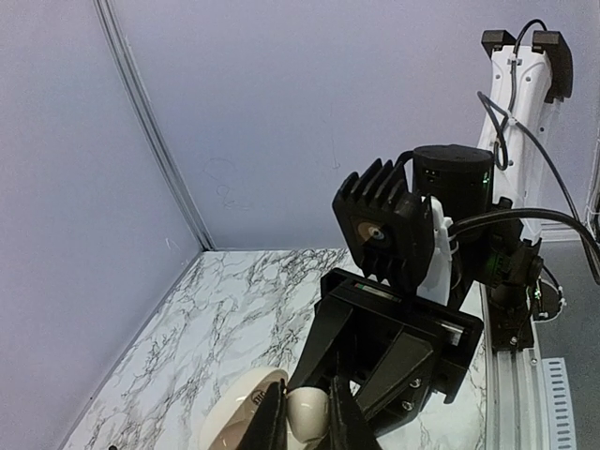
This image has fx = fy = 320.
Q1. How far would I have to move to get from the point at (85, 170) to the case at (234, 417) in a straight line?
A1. 686 millimeters

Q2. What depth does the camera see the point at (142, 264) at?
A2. 712 millimeters

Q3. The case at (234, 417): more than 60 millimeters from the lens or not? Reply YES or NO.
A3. YES

